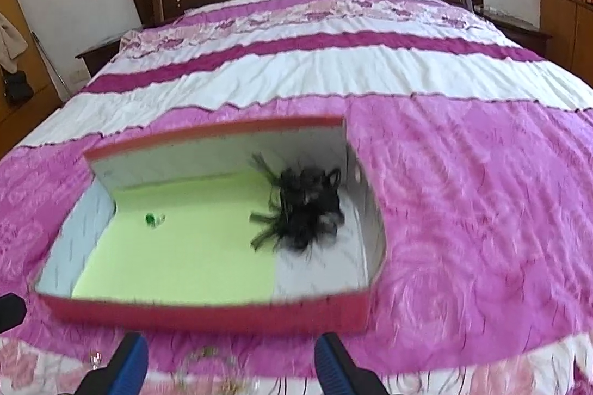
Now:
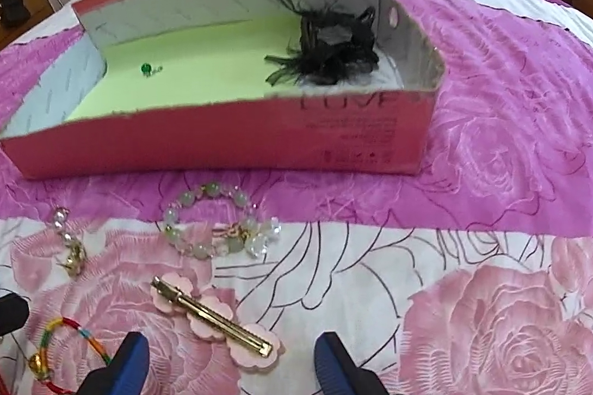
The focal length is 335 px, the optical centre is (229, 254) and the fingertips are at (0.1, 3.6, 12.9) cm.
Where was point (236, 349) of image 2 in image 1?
out of view
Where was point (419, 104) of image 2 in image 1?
[358, 298]
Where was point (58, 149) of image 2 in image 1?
[89, 311]
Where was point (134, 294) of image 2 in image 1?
out of view
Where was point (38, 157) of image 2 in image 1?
[72, 312]
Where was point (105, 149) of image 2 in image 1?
[128, 318]
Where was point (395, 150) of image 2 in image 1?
[343, 322]
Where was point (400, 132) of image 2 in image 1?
[345, 313]
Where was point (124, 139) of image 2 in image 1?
[143, 315]
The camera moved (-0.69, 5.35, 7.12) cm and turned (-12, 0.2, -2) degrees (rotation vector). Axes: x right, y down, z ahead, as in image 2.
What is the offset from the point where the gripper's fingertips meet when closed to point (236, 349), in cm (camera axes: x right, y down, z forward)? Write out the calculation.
Match in image 1: out of view, so can't triangulate
Depth by eye ~ 12.9 cm
Right of the camera = (x - centre x) * depth / focal length = (236 - 229) * 12.9 / 335 = 0.3 cm
Down from the camera = (y - centre y) * depth / focal length = (349 - 254) * 12.9 / 335 = 3.7 cm
Offset = (right, down, depth) - fingertips = (0.3, 3.7, 12.9) - (0.1, 3.6, 12.9) = (0.2, 0.1, 0.0) cm
Is that point where the fingertips would close? yes
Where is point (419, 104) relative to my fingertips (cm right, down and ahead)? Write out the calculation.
Match in image 1: (358, 298)
Lens distortion: too large to triangulate
Depth by eye ~ 11.6 cm
Right of the camera ~ 8.2 cm
Down from the camera ~ -6.4 cm
Offset = (right, down, depth) - fingertips = (8.2, -6.4, 11.6) - (0.1, 3.6, 12.9) = (8.1, -10.0, -1.3) cm
Is that point where the fingertips would close? no
